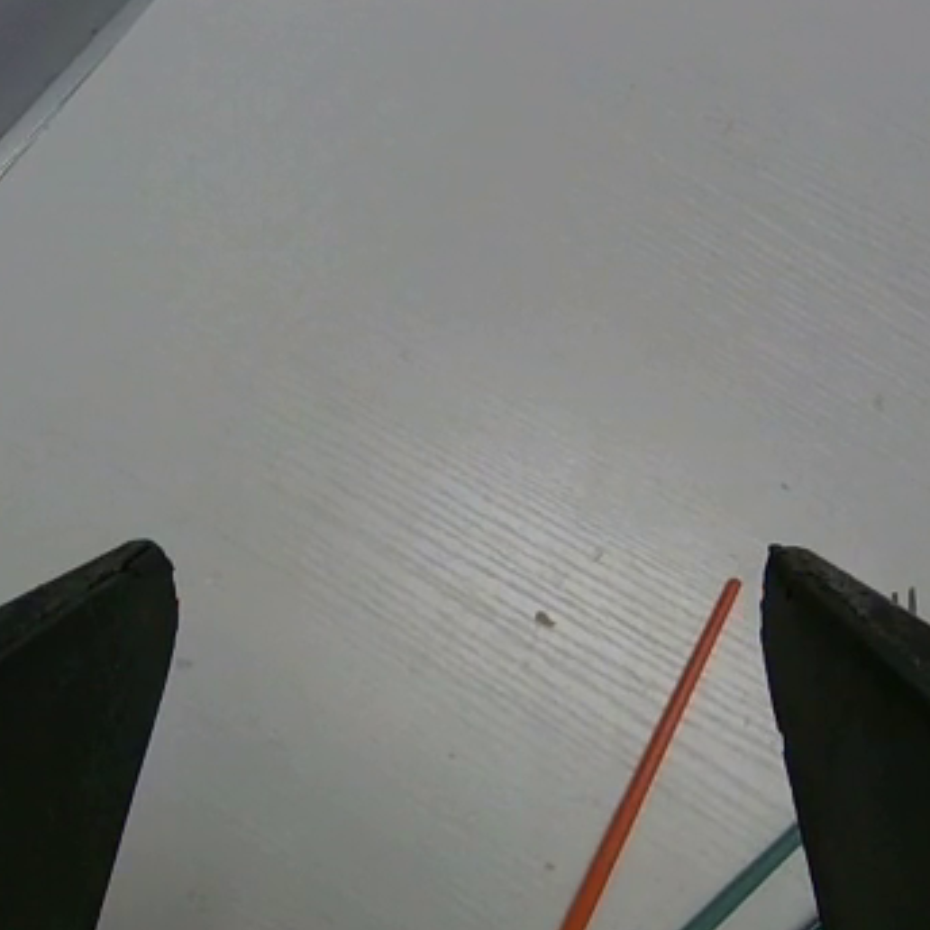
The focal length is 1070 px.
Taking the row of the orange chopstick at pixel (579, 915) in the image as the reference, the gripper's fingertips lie above it.
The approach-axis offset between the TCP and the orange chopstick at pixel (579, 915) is 1.7 cm.
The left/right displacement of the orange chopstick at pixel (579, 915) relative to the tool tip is 3.0 cm right.
